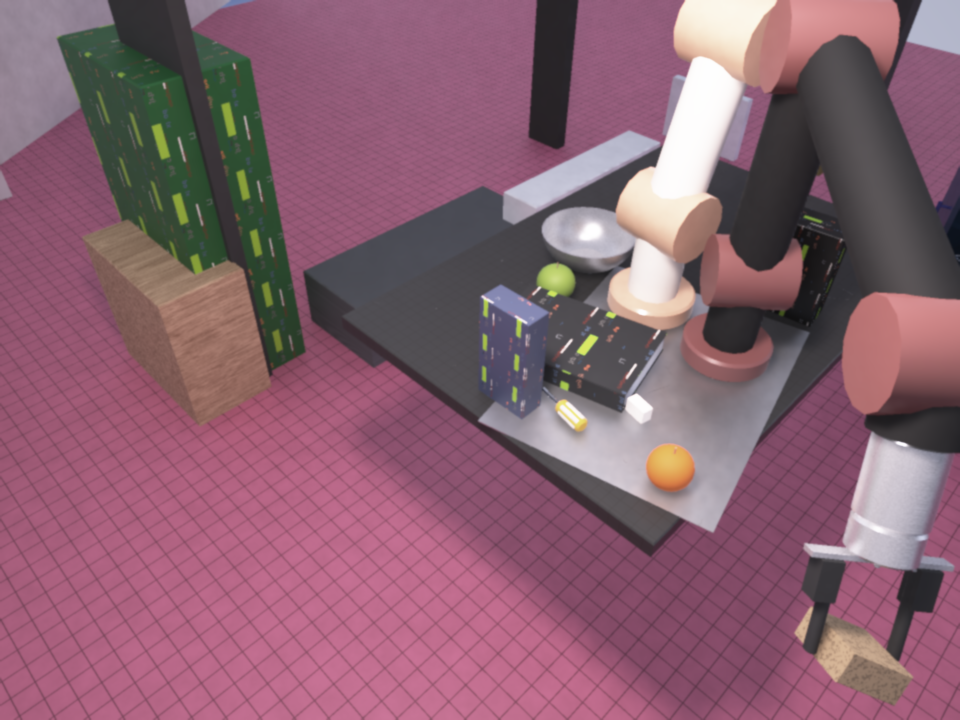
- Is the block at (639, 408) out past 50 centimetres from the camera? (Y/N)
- Y
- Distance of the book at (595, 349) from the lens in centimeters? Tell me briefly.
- 109.7 centimetres from the camera.
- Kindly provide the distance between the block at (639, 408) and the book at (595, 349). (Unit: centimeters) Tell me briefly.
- Approximately 12.2 centimetres.
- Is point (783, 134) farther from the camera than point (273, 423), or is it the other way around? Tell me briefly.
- Point (273, 423) is further.
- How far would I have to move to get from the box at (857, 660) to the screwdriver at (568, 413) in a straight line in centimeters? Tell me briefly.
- That's roughly 47.1 centimetres.
